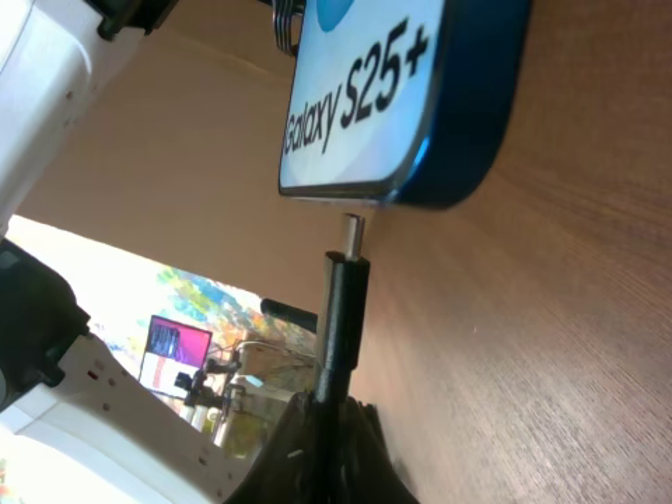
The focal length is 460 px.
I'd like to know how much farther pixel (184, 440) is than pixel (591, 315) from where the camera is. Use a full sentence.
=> Subtracting the depth of pixel (591, 315) from that of pixel (184, 440) gives 46 millimetres.
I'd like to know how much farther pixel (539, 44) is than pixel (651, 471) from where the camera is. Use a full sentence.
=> Subtracting the depth of pixel (651, 471) from that of pixel (539, 44) gives 231 millimetres.
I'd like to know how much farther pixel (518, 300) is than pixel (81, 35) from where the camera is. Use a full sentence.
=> Subtracting the depth of pixel (81, 35) from that of pixel (518, 300) gives 170 millimetres.
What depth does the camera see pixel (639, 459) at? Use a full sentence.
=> Looking through the camera, pixel (639, 459) is about 235 millimetres away.
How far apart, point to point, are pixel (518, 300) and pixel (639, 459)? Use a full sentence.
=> Measured point to point, pixel (518, 300) and pixel (639, 459) are 151 millimetres apart.
